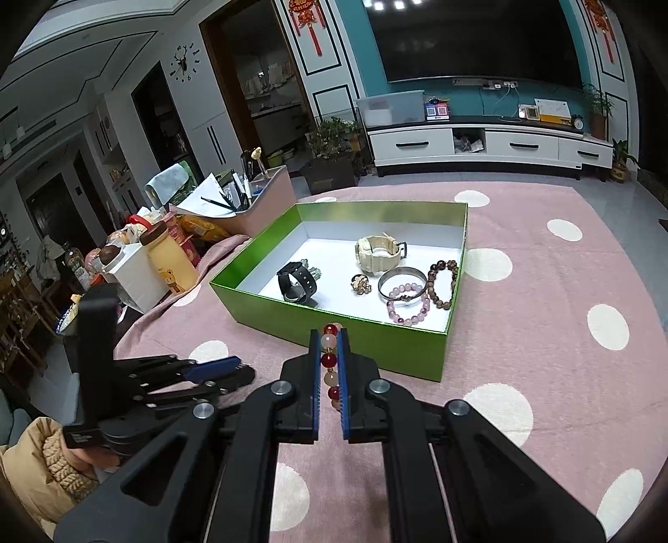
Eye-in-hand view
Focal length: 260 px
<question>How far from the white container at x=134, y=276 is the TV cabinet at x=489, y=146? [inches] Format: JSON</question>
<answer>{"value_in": 77.1}</answer>
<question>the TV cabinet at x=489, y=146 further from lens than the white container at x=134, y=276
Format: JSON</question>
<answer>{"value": true}</answer>
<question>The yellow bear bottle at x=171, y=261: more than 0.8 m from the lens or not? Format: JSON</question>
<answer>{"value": false}</answer>
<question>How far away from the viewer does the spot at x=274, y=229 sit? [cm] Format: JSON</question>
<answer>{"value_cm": 38.9}</answer>
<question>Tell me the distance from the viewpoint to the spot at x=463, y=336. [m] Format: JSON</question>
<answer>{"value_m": 0.228}</answer>
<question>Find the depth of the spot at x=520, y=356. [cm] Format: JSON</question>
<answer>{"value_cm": 18.6}</answer>
